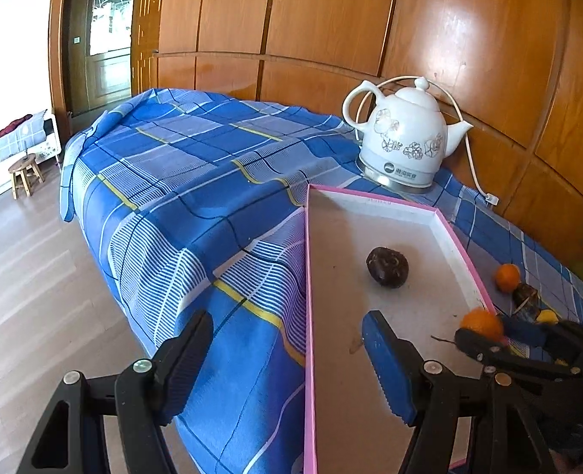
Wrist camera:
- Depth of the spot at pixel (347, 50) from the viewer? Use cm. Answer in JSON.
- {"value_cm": 51.9}
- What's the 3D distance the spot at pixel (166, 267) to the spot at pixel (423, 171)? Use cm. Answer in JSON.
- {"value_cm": 39.4}
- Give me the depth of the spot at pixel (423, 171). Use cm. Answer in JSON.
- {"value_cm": 38.5}
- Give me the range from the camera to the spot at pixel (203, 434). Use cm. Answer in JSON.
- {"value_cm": 13.2}
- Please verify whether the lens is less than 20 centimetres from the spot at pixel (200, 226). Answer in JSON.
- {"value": false}
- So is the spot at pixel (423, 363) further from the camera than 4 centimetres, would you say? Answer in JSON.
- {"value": true}
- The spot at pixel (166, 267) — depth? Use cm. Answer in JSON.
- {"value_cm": 21.6}
